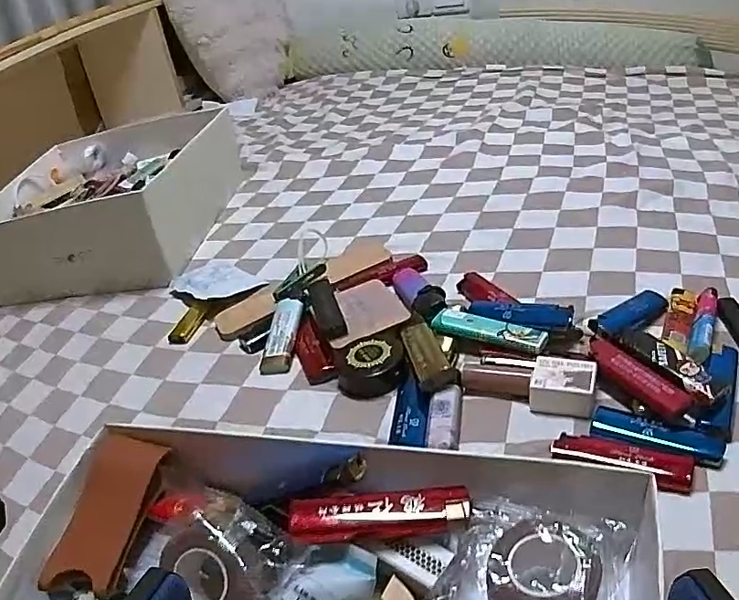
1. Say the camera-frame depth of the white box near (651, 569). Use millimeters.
~176 millimeters
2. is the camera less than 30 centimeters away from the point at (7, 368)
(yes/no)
no
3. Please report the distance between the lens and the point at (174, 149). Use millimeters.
~750 millimeters
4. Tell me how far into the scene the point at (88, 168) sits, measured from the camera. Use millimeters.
~752 millimeters
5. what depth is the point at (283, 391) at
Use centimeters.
~39.6 centimeters
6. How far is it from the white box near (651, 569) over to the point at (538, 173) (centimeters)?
~51.1 centimeters
